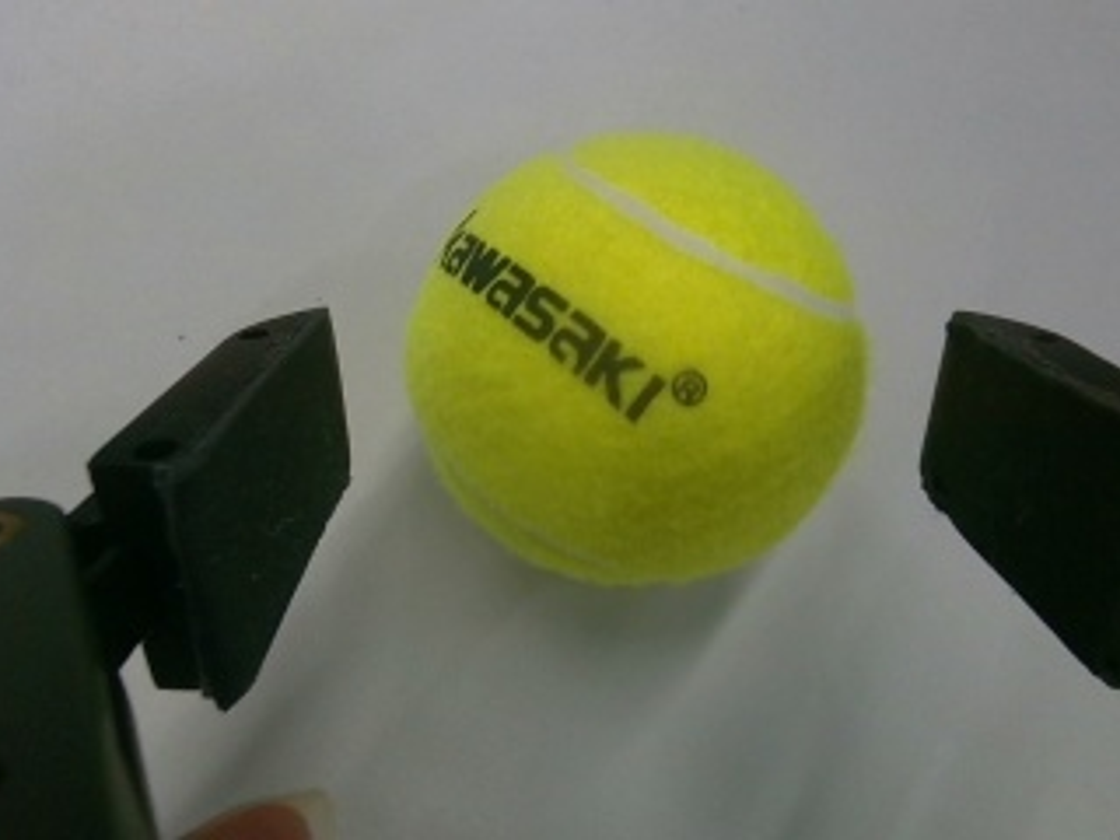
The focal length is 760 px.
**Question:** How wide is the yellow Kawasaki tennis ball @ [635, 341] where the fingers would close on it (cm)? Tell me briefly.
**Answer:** Roughly 6.1 cm.

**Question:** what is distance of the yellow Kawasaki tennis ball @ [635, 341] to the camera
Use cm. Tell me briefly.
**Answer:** About 8.6 cm from the camera.

